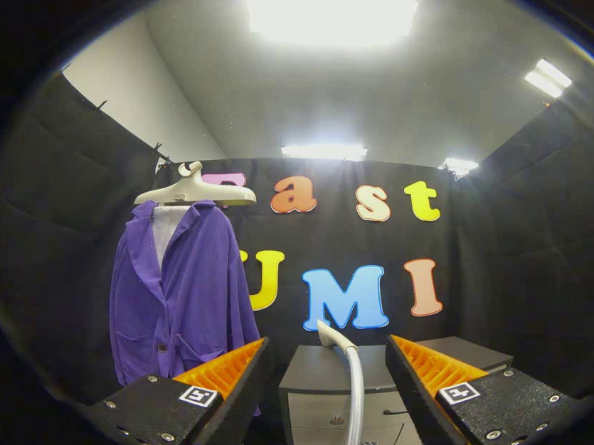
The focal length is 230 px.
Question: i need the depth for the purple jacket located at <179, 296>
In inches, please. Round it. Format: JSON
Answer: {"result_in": 17}

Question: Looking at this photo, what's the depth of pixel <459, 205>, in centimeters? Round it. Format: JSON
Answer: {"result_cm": 98}

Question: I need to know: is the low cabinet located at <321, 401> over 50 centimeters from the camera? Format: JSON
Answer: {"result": false}

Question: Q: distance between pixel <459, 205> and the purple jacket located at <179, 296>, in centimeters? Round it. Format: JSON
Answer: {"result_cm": 124}

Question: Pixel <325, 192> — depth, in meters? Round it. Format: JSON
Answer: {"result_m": 1.17}

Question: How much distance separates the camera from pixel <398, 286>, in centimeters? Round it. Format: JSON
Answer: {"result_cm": 88}

